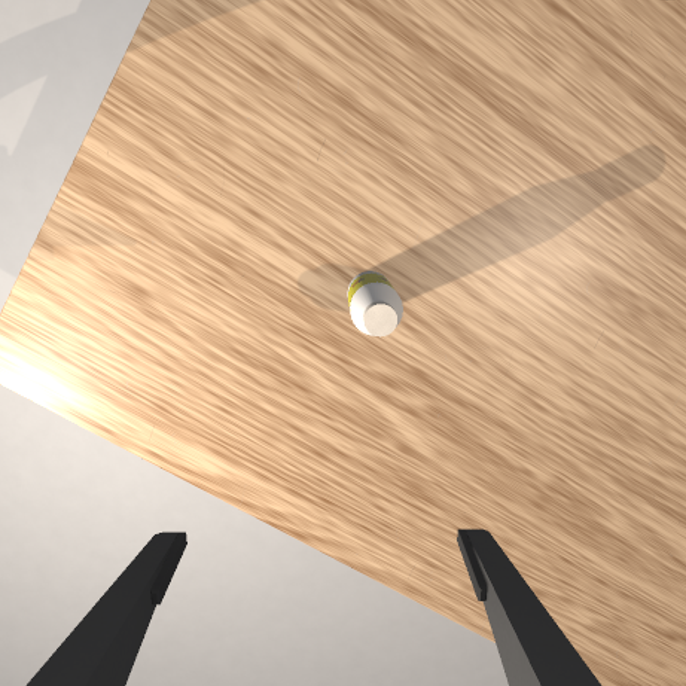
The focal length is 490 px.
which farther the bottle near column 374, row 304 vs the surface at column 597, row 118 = surface at column 597, row 118
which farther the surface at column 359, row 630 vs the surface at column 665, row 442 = surface at column 359, row 630
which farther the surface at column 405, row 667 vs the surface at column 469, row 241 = surface at column 405, row 667
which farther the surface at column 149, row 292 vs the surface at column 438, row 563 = surface at column 438, row 563
